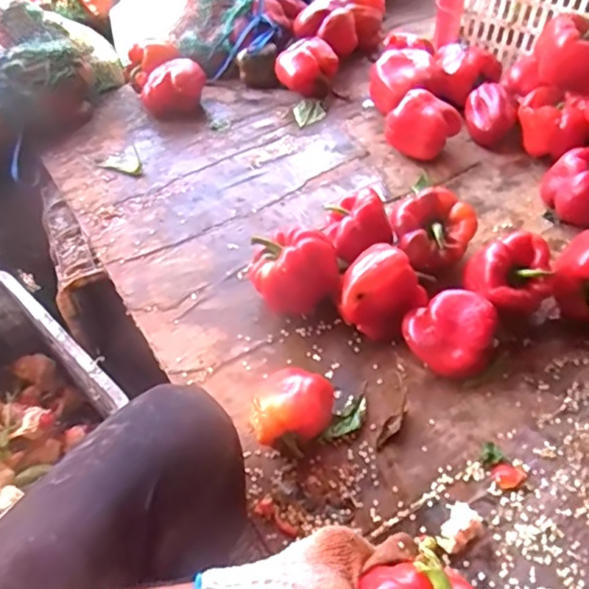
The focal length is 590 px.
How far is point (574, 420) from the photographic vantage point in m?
0.595

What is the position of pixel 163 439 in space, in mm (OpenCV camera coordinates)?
(-104, 115, 468)

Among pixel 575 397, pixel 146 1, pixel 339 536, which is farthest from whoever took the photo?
pixel 146 1

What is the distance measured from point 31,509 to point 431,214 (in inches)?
19.90

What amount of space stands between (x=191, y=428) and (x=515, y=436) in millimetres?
324

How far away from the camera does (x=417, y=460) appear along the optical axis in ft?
1.883

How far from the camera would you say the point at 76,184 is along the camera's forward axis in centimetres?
85.7

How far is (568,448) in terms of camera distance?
0.578 meters

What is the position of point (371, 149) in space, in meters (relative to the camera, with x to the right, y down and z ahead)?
(0.116, -0.219, 0.890)

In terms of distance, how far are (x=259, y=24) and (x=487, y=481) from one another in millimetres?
815

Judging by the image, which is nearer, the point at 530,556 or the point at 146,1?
the point at 530,556

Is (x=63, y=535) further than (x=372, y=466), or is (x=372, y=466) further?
(x=372, y=466)

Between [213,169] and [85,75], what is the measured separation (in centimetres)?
30.6

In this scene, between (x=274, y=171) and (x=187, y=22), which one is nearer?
(x=274, y=171)

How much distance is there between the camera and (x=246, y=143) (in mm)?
910

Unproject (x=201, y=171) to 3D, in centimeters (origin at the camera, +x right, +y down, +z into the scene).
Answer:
(-13.6, -17.9, 86.0)

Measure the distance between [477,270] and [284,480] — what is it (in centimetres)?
30.7

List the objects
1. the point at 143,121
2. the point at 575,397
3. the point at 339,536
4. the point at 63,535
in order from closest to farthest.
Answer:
the point at 339,536 < the point at 63,535 < the point at 575,397 < the point at 143,121

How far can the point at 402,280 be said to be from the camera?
0.633 meters

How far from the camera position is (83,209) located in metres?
0.819

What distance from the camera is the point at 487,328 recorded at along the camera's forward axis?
0.599 m

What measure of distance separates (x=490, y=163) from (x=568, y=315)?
28.8 cm

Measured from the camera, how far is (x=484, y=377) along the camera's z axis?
625 mm
